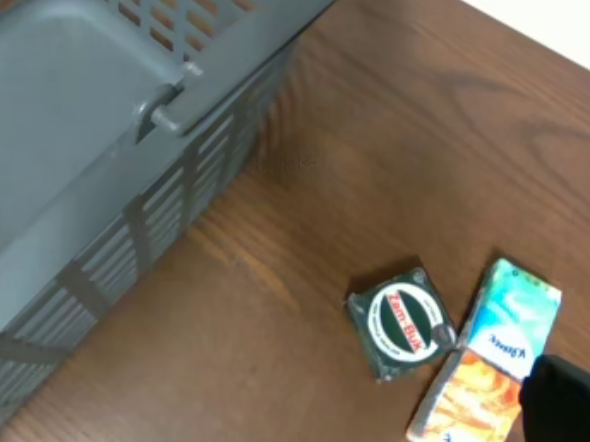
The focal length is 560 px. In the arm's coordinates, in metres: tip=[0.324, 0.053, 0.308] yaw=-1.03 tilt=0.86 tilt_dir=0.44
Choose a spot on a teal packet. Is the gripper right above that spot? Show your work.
Teal packet: at (506, 331)
Going straight down, the gripper lands at: (194, 419)
Gap right in the image ≈ 0.219 m
Gap up in the image ≈ 0.058 m
Image right, in the arm's axes = (cos(yaw), sin(yaw)) = (cos(-1.03), sin(-1.03)) = (0.515, -0.857)
Image up, in the arm's axes = (-sin(yaw), cos(yaw)) = (0.857, 0.515)
Move = gap right × image right + gap up × image up = 0.219 × (0.515, -0.857) + 0.058 × (0.857, 0.515) = (0.162, -0.158) m
New position = tip + move = (0.324, 0.053) + (0.162, -0.158) = (0.486, -0.105) m
Length of the move = √(0.162² + (-0.158)²) = 0.226 m
Lined up (within 0.02 m)? 0.226 ≥ 0.02, so no
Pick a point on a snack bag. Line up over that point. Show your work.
Snack bag: at (469, 412)
Going straight down, the gripper lands at: (194, 419)
Gap right in the image ≈ 0.185 m
Gap up in the image ≈ 0.005 m
Image right, in the arm's axes = (cos(yaw), sin(yaw)) = (cos(-1.03), sin(-1.03)) = (0.515, -0.857)
Image up, in the arm's axes = (-sin(yaw), cos(yaw)) = (0.857, 0.515)
Move = gap right × image right + gap up × image up = 0.185 × (0.515, -0.857) + 0.005 × (0.857, 0.515) = (0.100, -0.156) m
New position = tip + move = (0.324, 0.053) + (0.100, -0.156) = (0.424, -0.103) m
Length of the move = √(0.100² + (-0.156)²) = 0.185 m
Already lined up (within 0.02 m)? 0.185 ≥ 0.02, so no
